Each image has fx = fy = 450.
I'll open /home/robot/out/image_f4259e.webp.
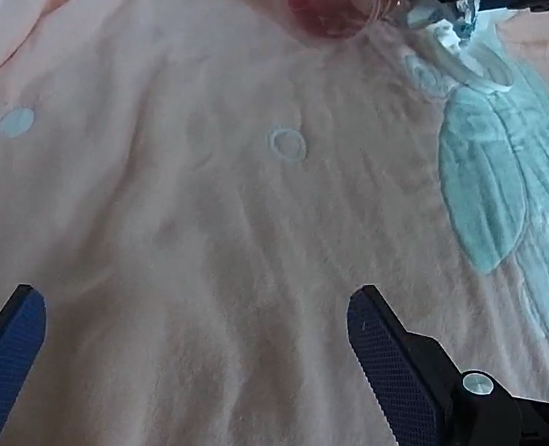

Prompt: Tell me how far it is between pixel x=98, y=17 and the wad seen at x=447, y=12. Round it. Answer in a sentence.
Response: Measured point to point, pixel x=98, y=17 and the wad seen at x=447, y=12 are 0.29m apart.

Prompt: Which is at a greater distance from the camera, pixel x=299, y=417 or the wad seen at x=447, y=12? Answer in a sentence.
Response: As for pixel x=299, y=417 and the wad seen at x=447, y=12, the farther away is the wad seen at x=447, y=12.

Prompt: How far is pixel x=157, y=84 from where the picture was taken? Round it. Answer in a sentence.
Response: The z-distance from the camera to pixel x=157, y=84 is 0.25m.

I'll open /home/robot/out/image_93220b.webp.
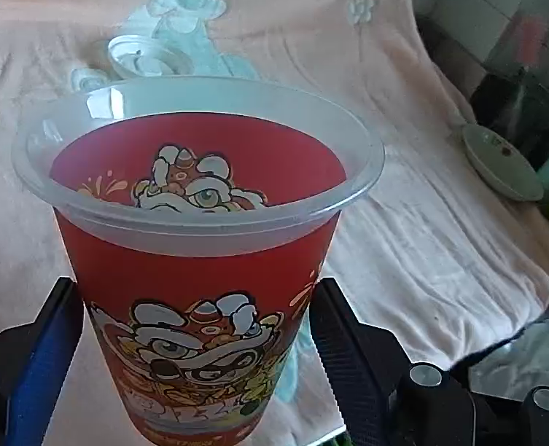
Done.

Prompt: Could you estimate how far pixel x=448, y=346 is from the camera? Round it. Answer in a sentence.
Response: From the lens, pixel x=448, y=346 is about 0.35m away.

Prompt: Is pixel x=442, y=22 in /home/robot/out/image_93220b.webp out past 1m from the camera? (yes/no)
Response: no

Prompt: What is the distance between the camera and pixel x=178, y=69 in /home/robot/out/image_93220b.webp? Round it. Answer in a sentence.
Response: The distance between the camera and pixel x=178, y=69 in /home/robot/out/image_93220b.webp comes out to 0.46m.

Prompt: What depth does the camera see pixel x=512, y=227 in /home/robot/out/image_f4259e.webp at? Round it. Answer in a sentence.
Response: Looking through the camera, pixel x=512, y=227 in /home/robot/out/image_f4259e.webp is about 0.28m away.

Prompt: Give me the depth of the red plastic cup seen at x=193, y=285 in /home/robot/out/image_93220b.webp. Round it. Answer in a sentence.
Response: The distance between the lens and the red plastic cup seen at x=193, y=285 in /home/robot/out/image_93220b.webp is 0.09m.

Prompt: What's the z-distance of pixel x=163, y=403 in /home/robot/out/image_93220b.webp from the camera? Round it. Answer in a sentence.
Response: The range from the camera to pixel x=163, y=403 in /home/robot/out/image_93220b.webp is 0.12m.

